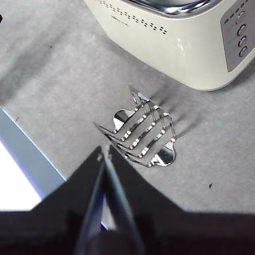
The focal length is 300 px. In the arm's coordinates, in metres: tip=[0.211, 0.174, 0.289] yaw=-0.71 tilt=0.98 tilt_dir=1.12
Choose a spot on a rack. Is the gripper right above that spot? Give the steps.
Rack: pixel (143, 133)
Spot straight below the gripper: (189, 243)
Offset right in the image ≈ -0.042 m
Offset up in the image ≈ 0.141 m
Image right, in the arm's axes = (cos(yaw), sin(yaw)) = (cos(-0.71), sin(-0.71)) = (0.758, -0.652)
Image up, in the arm's axes = (-sin(yaw), cos(yaw)) = (0.652, 0.758)
Move = offset right × image right + offset up × image up = -0.042 × (0.758, -0.652) + 0.141 × (0.652, 0.758) = (0.060, 0.134) m
New position = tip + move = (0.211, 0.174) + (0.060, 0.134) = (0.271, 0.308) m
Distance to move = √(0.060² + 0.134²) = 0.147 m
Lined up (within 0.02 m)? 0.147 ≥ 0.02, so no
